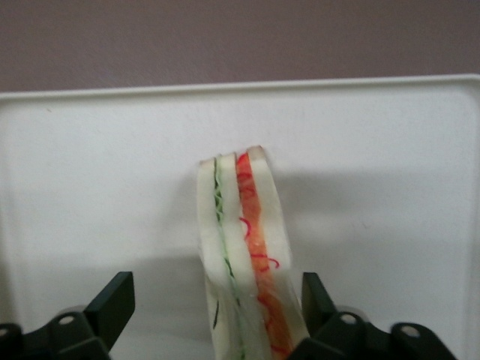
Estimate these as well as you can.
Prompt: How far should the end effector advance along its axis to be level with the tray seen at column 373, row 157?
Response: 62 millimeters.

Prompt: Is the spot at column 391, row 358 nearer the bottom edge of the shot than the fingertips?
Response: Yes.

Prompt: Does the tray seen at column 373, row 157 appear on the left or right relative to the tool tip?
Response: Right.

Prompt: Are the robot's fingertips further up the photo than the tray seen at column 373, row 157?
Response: No.

